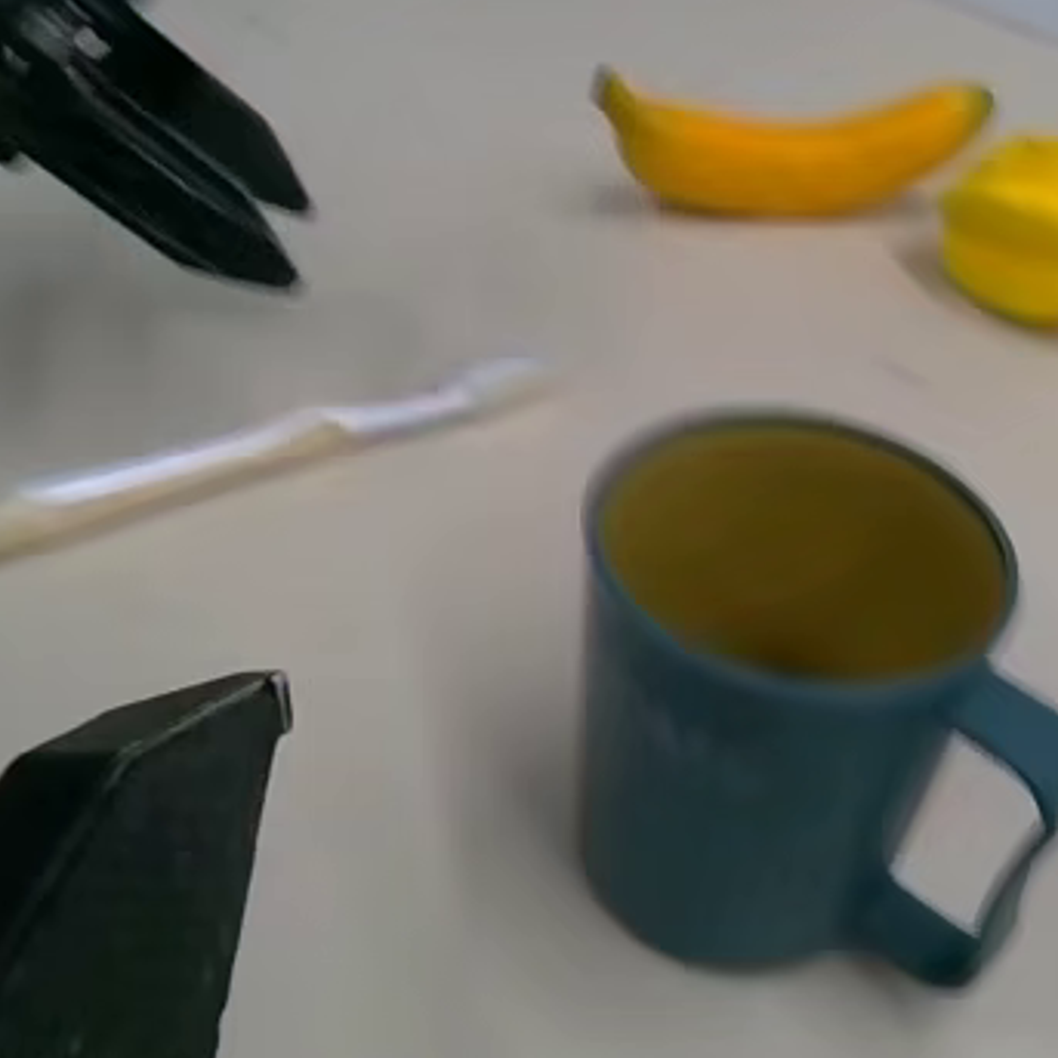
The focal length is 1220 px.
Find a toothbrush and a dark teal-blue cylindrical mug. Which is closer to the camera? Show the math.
Toothbrush: at (100, 498), depth: about 31.2 cm
Dark teal-blue cylindrical mug: at (741, 772), depth: about 19.8 cm
Compare the depths: 19.8 < 31.2
Answer: dark teal-blue cylindrical mug
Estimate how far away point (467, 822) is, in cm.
26.3
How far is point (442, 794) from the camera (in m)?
0.268
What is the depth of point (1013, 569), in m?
0.209
